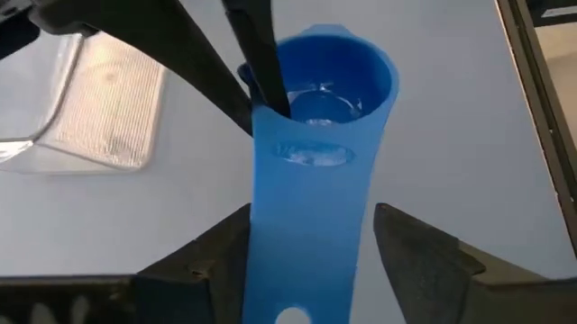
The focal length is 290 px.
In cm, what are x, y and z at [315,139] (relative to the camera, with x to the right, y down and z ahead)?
(0.9, -0.8, 10.1)

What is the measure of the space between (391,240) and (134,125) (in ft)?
0.898

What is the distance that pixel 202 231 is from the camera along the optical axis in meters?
0.238

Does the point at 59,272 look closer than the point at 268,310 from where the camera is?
No

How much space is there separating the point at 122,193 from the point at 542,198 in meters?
0.332

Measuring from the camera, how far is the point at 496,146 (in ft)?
0.699

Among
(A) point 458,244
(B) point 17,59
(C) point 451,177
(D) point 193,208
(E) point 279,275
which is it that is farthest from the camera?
(B) point 17,59

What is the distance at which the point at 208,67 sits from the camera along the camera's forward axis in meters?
0.099

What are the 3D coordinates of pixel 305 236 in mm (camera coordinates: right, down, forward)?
(5, 23, 95)

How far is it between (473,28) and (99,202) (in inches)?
14.54

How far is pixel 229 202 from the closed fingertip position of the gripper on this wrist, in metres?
0.146

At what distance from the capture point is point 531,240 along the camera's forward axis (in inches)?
7.38

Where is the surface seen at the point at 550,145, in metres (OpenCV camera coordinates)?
(0.184, -0.014, 0.205)

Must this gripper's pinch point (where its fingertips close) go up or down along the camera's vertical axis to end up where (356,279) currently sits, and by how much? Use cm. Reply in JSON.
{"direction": "down", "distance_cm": 6.1}

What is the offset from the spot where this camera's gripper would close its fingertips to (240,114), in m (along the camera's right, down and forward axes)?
(-0.030, -0.038, 0.003)

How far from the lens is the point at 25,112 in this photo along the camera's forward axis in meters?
0.317

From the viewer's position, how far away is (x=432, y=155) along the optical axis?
0.220 meters

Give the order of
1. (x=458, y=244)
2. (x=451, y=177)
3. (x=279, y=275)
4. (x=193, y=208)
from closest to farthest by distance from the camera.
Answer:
1. (x=458, y=244)
2. (x=279, y=275)
3. (x=451, y=177)
4. (x=193, y=208)

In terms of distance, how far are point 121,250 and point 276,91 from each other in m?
0.222

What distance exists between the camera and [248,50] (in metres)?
0.096

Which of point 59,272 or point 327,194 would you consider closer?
point 327,194

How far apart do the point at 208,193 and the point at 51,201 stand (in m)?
0.163

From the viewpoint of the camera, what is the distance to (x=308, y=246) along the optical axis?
9.5 cm

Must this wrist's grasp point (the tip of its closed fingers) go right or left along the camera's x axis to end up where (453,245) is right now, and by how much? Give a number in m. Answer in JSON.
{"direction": "right", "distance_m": 0.030}

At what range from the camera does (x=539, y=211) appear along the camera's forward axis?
19.2 cm

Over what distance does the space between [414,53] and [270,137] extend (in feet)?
0.692
